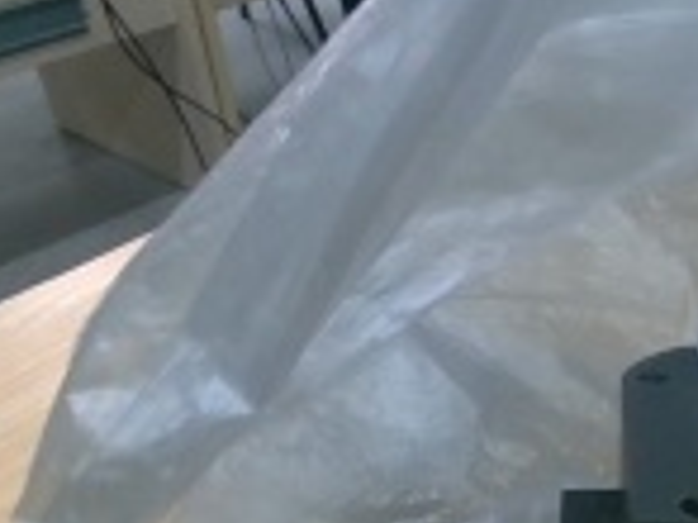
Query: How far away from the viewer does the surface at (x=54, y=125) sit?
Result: 220.9 centimetres or so.
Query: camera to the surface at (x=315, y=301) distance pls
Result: Roughly 17.2 centimetres.
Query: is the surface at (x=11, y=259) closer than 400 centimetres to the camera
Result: yes
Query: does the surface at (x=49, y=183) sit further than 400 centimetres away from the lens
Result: no
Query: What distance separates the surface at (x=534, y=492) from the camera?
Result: That's 14.9 centimetres.
